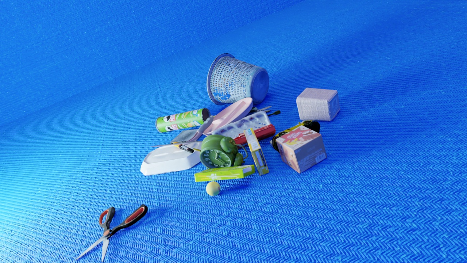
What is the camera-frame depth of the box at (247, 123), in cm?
110.8
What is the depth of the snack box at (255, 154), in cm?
98.6
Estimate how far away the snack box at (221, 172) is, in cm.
96.3
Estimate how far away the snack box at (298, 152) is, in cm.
92.6
